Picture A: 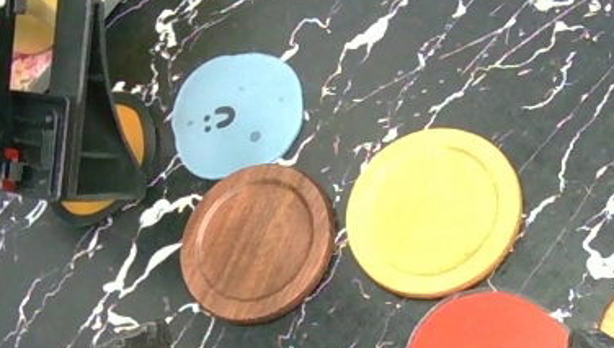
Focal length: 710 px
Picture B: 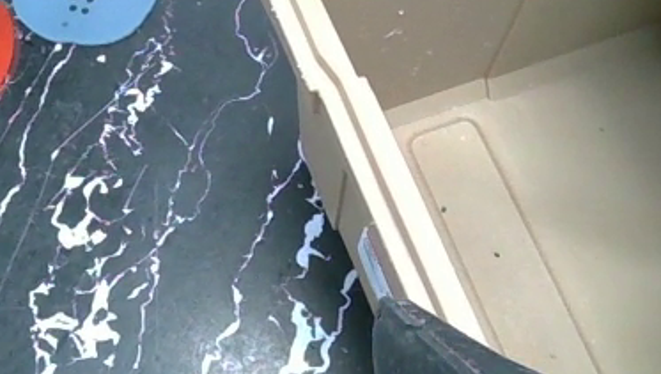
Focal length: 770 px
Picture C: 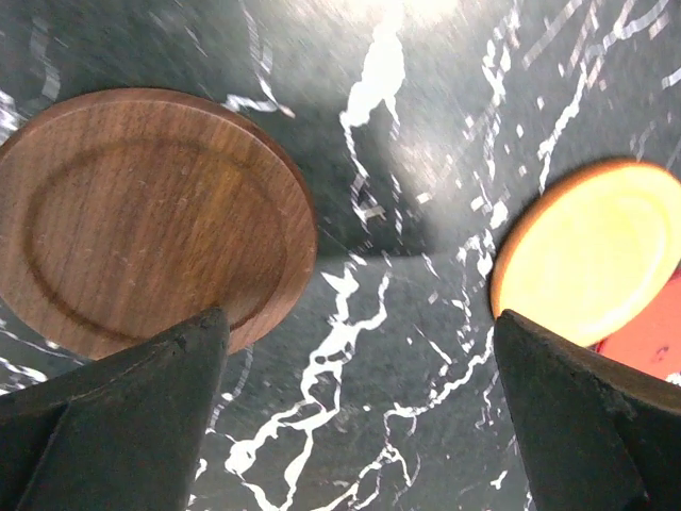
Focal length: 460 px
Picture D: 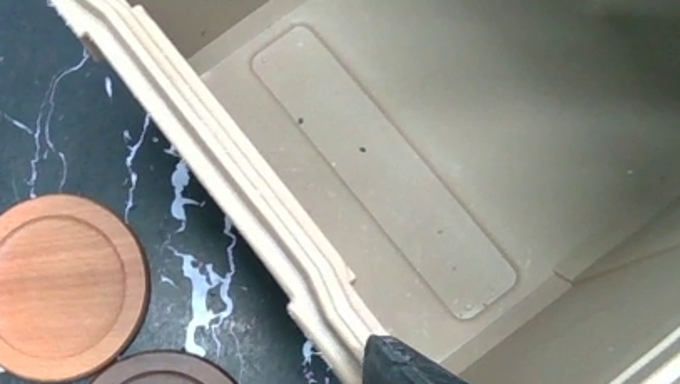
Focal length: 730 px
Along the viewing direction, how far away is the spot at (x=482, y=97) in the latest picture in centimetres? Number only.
37.0

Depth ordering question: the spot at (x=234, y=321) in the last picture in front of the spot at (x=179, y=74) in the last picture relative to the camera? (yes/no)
no

